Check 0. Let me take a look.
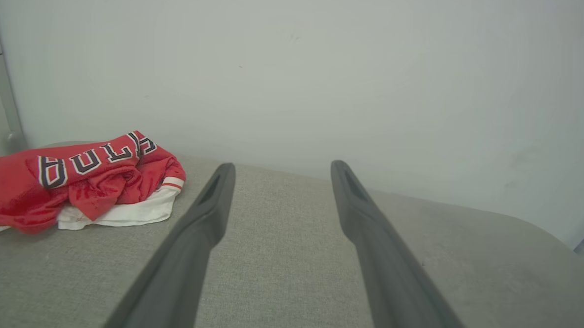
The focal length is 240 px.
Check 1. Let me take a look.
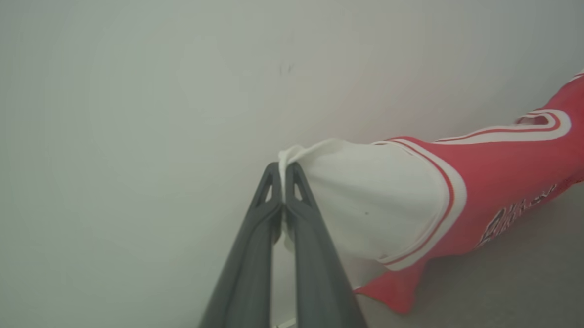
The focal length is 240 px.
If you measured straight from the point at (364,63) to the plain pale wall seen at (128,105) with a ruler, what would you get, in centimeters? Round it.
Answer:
Best guess: 29 centimeters.
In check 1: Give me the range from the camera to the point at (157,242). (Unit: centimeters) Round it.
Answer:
Close to 34 centimeters.
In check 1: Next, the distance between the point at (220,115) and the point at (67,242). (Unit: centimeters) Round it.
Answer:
Straight line: 27 centimeters.
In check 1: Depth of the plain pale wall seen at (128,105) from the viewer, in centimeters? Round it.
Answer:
Close to 27 centimeters.
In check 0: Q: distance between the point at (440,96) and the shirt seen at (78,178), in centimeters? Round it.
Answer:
Looks like 72 centimeters.
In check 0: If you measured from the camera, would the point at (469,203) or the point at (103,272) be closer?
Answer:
The point at (103,272) is closest.
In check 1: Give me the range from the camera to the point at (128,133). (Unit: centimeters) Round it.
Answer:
Roughly 28 centimeters from the viewpoint.
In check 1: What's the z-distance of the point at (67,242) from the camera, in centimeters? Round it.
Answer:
The camera is 32 centimeters from the point at (67,242).
